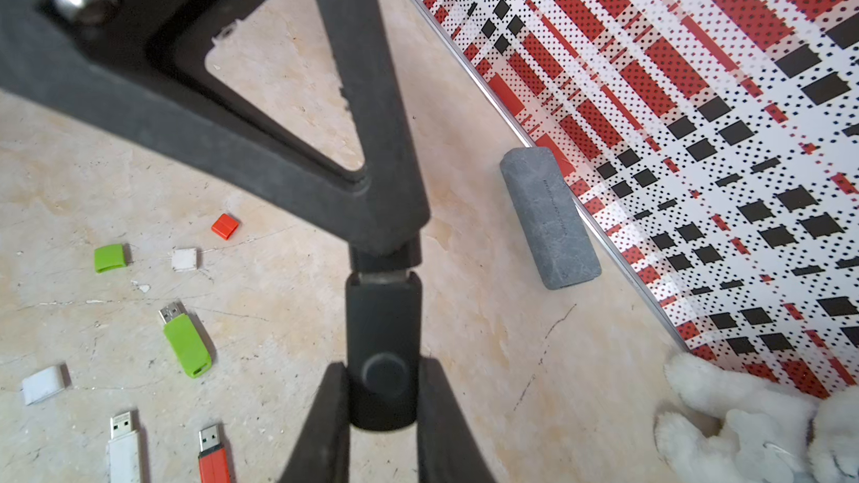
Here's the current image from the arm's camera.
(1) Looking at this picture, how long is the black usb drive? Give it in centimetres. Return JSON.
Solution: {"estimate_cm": 4.0}
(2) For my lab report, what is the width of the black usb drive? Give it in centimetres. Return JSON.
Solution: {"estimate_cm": 1.8}
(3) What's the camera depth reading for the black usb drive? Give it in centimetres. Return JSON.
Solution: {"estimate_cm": 8.6}
